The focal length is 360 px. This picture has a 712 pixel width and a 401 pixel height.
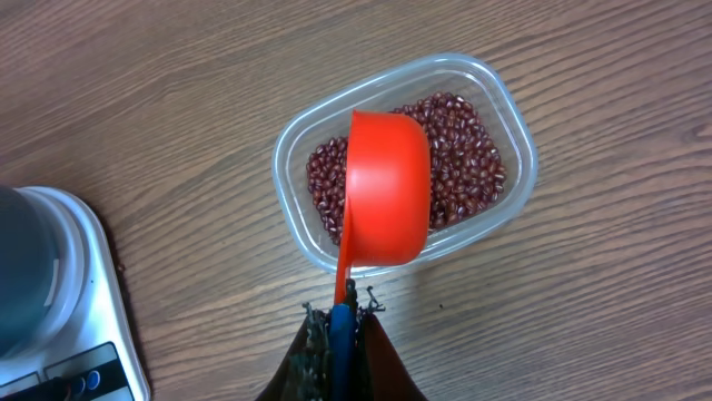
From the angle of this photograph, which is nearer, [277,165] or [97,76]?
[277,165]

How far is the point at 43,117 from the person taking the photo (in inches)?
14.24

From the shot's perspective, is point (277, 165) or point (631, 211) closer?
point (277, 165)

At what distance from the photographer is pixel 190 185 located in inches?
12.82

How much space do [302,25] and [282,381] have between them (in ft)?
1.09

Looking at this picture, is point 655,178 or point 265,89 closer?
point 655,178

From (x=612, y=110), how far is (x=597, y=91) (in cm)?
1.9

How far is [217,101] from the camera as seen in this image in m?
0.33

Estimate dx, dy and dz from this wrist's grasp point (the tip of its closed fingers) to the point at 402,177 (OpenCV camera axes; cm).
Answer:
(1.4, -4.1, 0.6)

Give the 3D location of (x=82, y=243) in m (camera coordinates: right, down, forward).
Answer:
(-0.230, 0.038, 0.305)

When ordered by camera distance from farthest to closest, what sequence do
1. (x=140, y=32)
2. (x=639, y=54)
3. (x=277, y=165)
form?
(x=140, y=32)
(x=639, y=54)
(x=277, y=165)

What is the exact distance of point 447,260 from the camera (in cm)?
28.3

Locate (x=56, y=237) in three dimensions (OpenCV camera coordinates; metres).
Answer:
(-0.236, 0.031, 0.284)

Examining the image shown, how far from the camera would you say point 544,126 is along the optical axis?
0.938 ft

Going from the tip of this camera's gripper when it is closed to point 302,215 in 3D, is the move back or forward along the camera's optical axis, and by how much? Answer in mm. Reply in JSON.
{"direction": "forward", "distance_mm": 141}

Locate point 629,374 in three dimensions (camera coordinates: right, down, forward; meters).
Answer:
(0.195, 0.124, 0.253)

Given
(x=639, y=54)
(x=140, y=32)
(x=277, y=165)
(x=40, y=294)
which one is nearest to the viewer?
(x=277, y=165)

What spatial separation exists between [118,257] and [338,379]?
1.089 feet

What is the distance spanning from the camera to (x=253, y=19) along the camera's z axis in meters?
0.34

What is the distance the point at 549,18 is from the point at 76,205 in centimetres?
43.6

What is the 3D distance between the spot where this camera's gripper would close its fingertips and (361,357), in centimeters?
2.4

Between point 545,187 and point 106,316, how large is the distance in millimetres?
370

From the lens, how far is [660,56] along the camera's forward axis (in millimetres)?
280

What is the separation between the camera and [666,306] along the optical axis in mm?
256

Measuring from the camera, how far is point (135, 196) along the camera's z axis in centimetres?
33.3

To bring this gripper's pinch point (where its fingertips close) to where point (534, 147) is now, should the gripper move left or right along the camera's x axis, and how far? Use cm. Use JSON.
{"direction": "right", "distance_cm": 10.8}

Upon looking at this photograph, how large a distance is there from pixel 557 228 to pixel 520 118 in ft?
0.35
